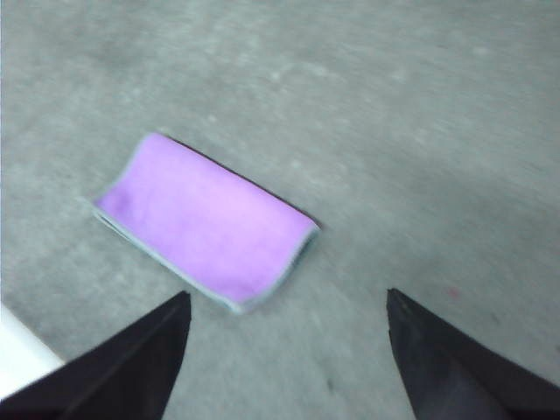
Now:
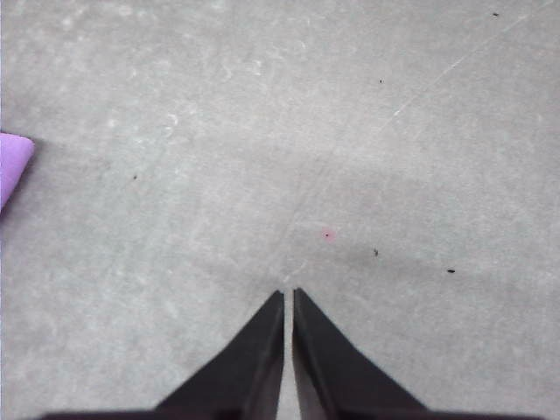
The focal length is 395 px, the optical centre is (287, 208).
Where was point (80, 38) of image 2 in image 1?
[281, 90]
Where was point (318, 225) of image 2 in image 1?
[448, 284]
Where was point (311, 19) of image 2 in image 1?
[476, 97]
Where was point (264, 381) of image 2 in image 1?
on the gripper
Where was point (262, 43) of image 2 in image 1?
[428, 114]
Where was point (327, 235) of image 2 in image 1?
[454, 295]
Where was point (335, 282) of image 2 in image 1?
hidden
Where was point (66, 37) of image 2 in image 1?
[270, 87]
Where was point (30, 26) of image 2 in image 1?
[245, 74]
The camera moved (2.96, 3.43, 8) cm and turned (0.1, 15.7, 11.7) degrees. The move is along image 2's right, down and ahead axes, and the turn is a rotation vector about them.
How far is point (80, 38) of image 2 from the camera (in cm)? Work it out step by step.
Match in image 1: (281, 90)
Lens distortion: small
Without the rotation = (281, 90) rotated by (-0.1, -15.7, -11.7) degrees = (145, 100)
Disparity in x = 145 - 80 = 65 px
Pixels from centre = 145 - 287 = -142 px
Depth = (focal length * move right - pixels from centre * move ahead) / disparity = (395 * 2.96 - (-142) * 8) / 65 = (1169.2 - (-1136)) / 65 = 2305.2 / 65 = 35.5 cm
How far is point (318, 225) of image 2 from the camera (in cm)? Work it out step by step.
Match in image 1: (448, 284)
Lens distortion: small
Without the rotation = (448, 284) rotated by (-0.1, -15.7, -11.7) degrees = (343, 258)
Disparity in y = 258 - 225 = 33 px
Pixels from centre = 258 - 208 = 50 px
Depth = (focal length * move down - pixels from centre * move ahead) / disparity = (395 * 3.43 - 50 * 8) / 33 = (1354.85 - 400) / 33 = 954.85 / 33 = 28.9 cm
